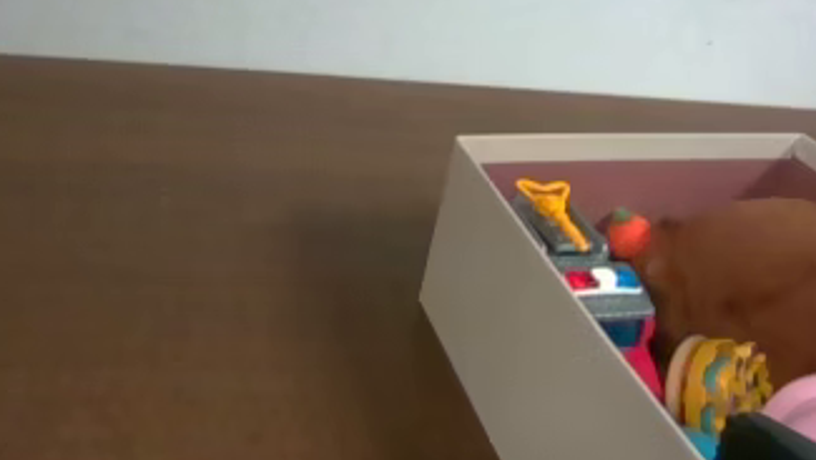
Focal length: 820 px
(1) If the yellow toy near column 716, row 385 gets towed away from the middle of the image, which side goes last, right or left?
Solution: left
(2) If you swept your eyes up from the bottom edge of the picture, which of the brown plush or the yellow toy would you come to first?
Solution: the yellow toy
(3) Which way should the gripper drift, right or left, to steer clear of the brown plush?
Solution: left
(4) Which way, left or right, should the robot turn its wrist to bring the yellow toy to the middle of the picture?
Solution: right
